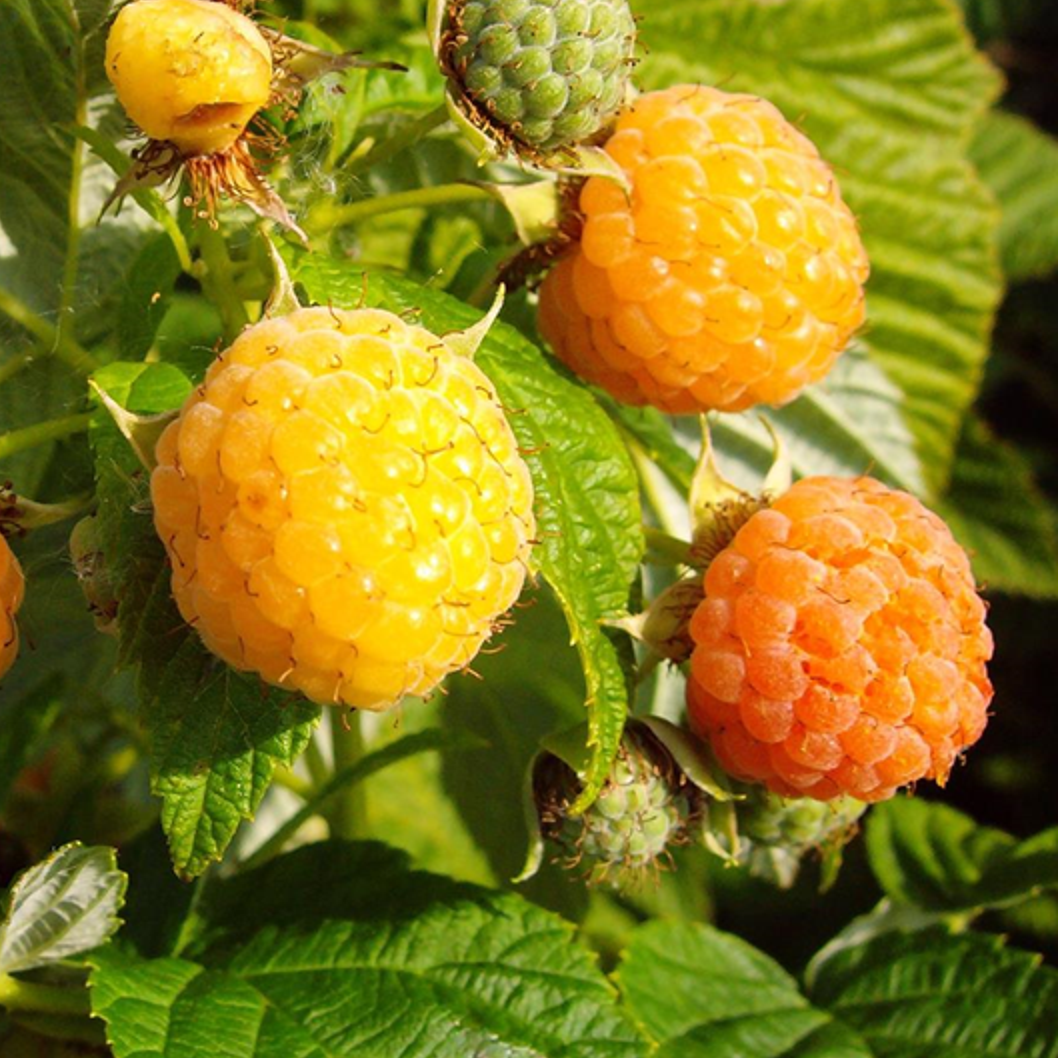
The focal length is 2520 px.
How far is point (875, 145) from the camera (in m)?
0.19
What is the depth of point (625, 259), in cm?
14.8
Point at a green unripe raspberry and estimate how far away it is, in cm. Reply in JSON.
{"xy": [545, 53], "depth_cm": 14.4}
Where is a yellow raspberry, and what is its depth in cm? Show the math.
Pixel: (343, 505)
Opposite edges: (295, 313), (395, 701)
Span in pixels = √((395 - 295)² + (701 - 313)²) = 401 px
True span ≈ 2.0 cm
Distance = focal length · true span / span in pixels = 2520 · 2.0 / 401 = 12.6 cm
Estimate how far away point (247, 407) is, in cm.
12.9
